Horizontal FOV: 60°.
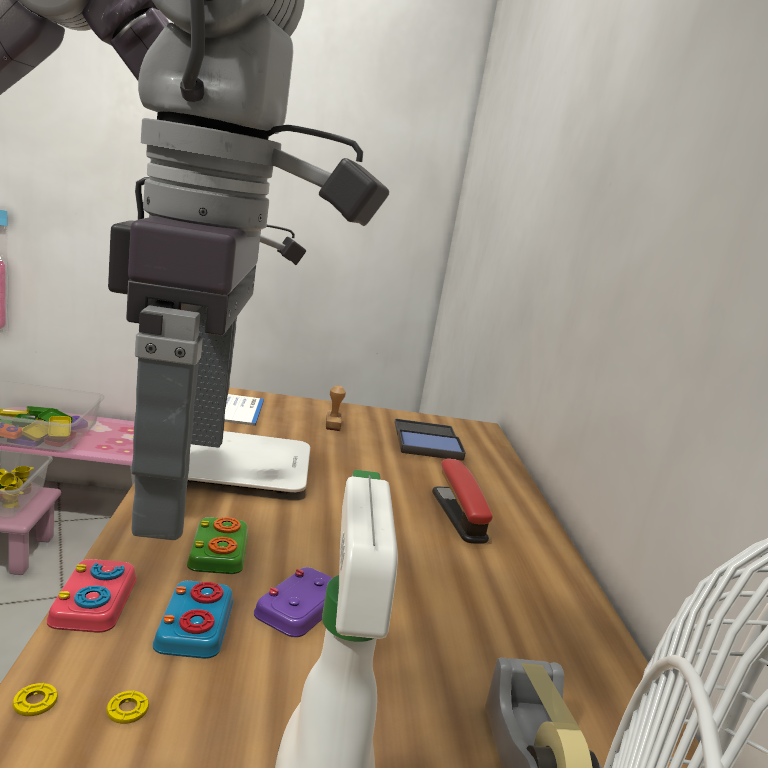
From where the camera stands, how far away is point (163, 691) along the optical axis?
1.794 ft

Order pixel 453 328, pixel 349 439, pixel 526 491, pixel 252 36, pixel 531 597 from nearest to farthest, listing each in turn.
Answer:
pixel 252 36 < pixel 531 597 < pixel 526 491 < pixel 349 439 < pixel 453 328

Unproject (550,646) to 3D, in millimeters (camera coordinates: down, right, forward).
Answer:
(271, 172, 687)

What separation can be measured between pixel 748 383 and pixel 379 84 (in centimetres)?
171.9

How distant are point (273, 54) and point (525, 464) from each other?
0.945 meters

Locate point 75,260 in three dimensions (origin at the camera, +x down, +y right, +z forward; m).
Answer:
(-0.393, -0.983, 2.118)

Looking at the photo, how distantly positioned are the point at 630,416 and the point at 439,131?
1511 mm

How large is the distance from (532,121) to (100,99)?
4.344 feet

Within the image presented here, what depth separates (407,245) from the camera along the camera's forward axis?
2169 millimetres

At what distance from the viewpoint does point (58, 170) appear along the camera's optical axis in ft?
6.675

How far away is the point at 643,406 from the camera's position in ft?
2.565

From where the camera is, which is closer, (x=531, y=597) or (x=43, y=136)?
(x=531, y=597)

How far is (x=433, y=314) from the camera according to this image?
224.4 cm

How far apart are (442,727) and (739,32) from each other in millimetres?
740

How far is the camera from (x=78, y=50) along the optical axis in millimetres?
1940

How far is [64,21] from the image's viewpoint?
709 millimetres

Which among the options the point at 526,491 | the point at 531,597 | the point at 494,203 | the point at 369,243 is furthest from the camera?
the point at 369,243

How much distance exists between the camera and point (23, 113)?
6.499 ft

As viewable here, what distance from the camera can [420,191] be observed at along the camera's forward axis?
2.120 meters

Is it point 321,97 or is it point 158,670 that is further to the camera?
point 321,97

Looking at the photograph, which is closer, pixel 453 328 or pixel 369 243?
pixel 453 328

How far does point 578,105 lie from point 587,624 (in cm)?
85.9

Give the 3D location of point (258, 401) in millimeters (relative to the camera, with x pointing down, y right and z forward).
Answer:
(32, -231, 1225)
